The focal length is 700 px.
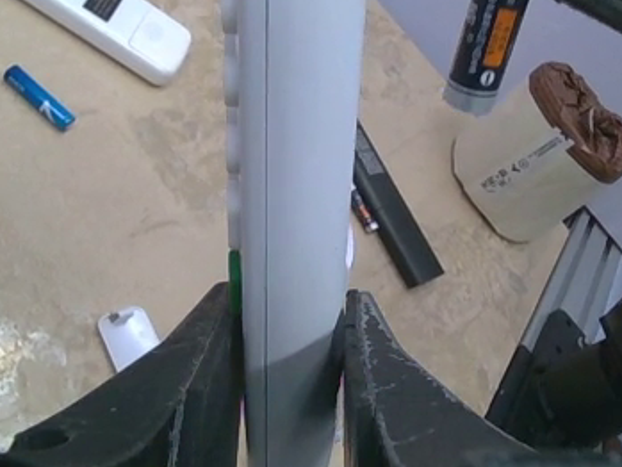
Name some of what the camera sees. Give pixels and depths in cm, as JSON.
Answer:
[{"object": "upright remote control", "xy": [294, 27], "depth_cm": 8.9}]

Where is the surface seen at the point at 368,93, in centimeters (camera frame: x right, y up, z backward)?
(5.0, 12.3, -60.2)

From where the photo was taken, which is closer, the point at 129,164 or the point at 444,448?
the point at 444,448

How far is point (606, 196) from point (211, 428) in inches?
28.06

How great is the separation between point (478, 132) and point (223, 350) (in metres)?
0.53

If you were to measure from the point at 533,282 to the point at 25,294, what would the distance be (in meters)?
0.44

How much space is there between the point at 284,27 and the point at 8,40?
356 mm

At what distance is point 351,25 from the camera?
0.09 m

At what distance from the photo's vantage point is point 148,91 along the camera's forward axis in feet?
1.44

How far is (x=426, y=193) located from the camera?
579mm

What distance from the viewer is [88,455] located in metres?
0.07

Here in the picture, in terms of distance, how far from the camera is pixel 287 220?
4.09 inches

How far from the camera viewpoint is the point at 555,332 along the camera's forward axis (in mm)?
575

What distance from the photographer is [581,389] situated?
1.584ft

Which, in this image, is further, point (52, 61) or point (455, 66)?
point (52, 61)

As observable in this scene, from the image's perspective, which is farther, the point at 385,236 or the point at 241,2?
the point at 385,236

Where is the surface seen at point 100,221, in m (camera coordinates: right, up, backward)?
(-0.111, 0.006, -0.370)

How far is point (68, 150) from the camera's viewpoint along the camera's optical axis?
0.38 metres
